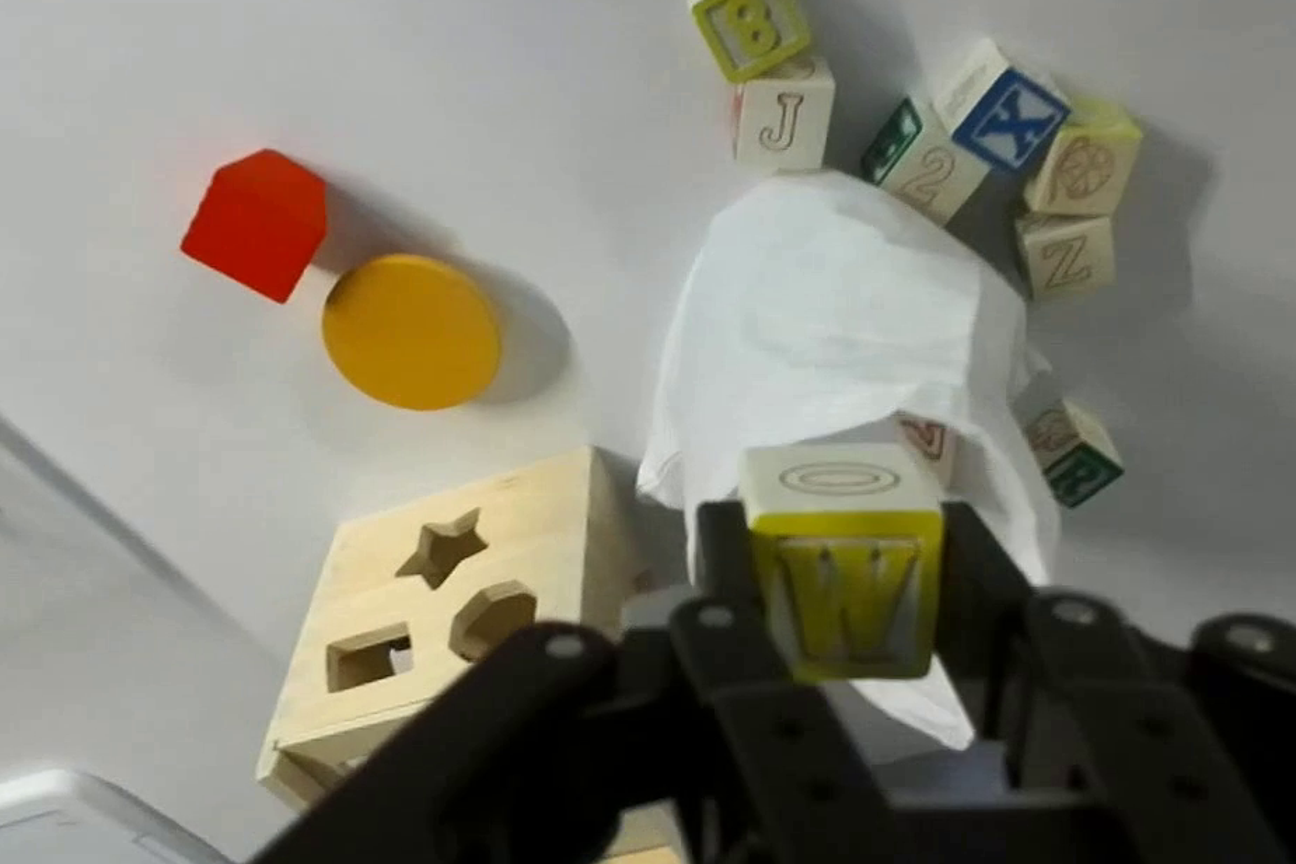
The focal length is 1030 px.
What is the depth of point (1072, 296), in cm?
42.1
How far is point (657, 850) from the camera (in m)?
0.448
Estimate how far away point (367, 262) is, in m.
0.399
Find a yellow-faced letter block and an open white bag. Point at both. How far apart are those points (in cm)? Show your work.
Yellow-faced letter block: at (851, 594), depth ≈ 15.7 cm
Open white bag: at (816, 301), depth ≈ 30.2 cm
Difference across the image ≈ 6.8 cm
Depth difference = 30.2 − 15.7 = 14.5 cm
Straight-line distance = √(difference across the image² + depth difference²) = √(6.8² + 14.5²) = 16.0 cm
